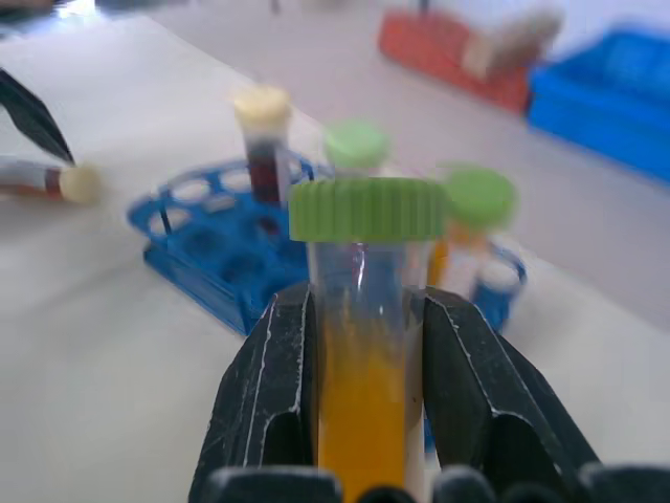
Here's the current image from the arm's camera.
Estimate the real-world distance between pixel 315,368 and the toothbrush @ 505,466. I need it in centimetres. Toothbrush not found
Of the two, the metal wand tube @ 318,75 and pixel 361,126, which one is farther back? Not visible
